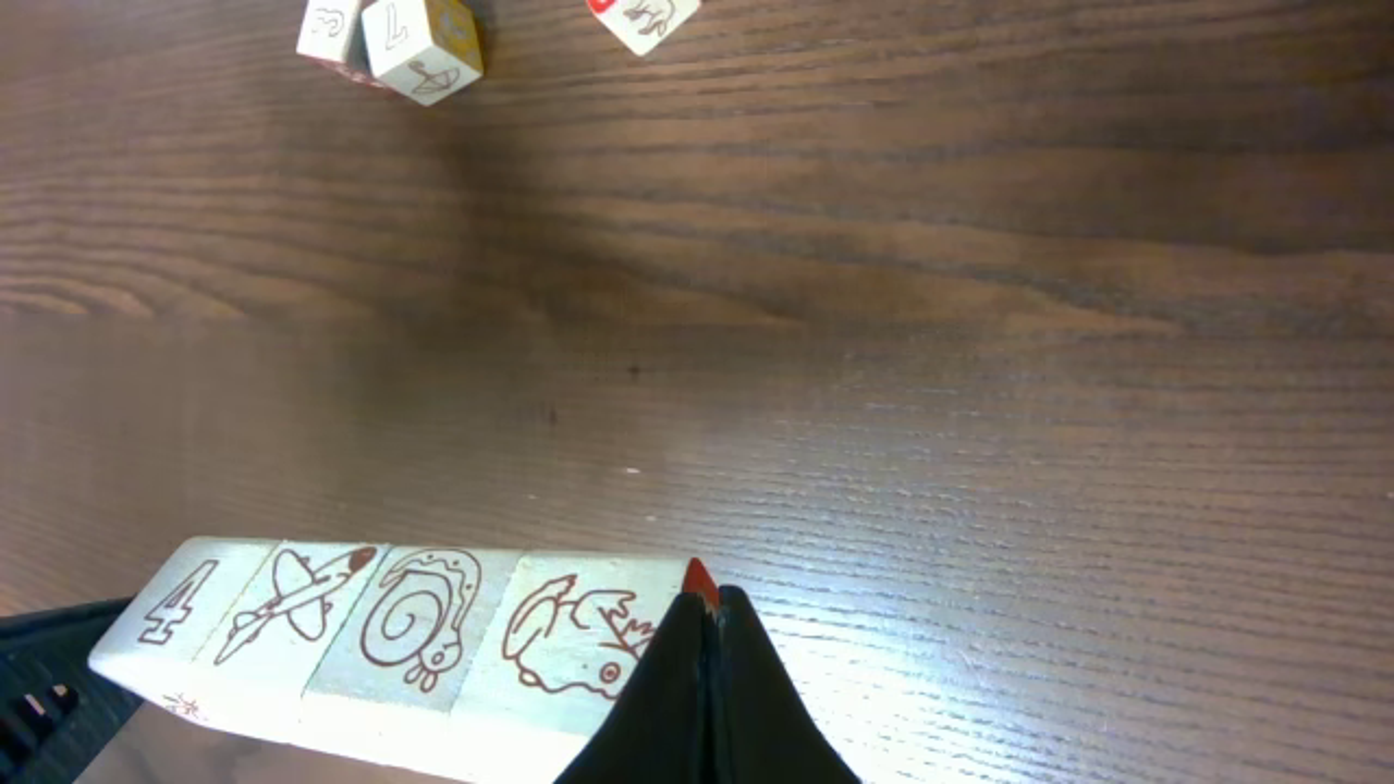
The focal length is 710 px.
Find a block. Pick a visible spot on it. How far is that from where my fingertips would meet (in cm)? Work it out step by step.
Where the fingertips would meet: pixel (689, 648), depth ≈ 9.5 cm
Block: pixel (419, 31), depth ≈ 25.4 cm
Forward = object depth - fingertip depth = 25.4 - 9.5 = 15.9 cm
Right of the fingertips ≈ -9.8 cm
Down from the fingertips ≈ -16.4 cm
Distance = √(forward² + right² + down²) = √(15.9² + (-9.8)² + (-16.4)²) = 24.9 cm
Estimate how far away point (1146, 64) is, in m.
0.187
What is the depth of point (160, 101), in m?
0.367
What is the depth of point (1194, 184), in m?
0.182
